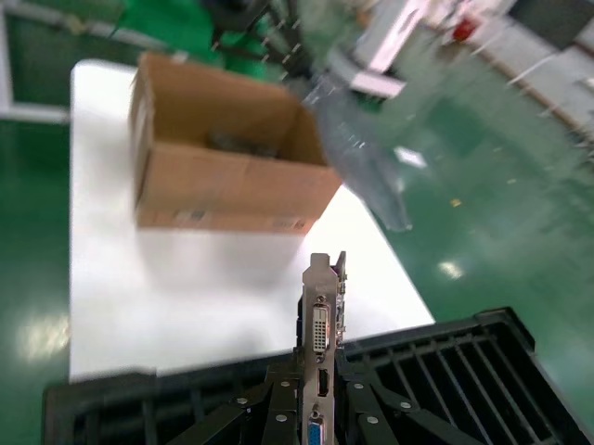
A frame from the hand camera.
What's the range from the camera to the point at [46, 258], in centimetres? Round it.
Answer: 118 centimetres, roughly.
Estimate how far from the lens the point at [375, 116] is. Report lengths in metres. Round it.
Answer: About 3.12 metres from the camera.
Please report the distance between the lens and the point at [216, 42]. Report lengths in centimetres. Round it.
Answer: That's 37 centimetres.
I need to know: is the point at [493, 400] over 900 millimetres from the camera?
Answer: no
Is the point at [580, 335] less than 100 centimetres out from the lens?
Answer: no
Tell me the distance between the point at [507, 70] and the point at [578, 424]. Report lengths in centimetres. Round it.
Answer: Roughly 734 centimetres.
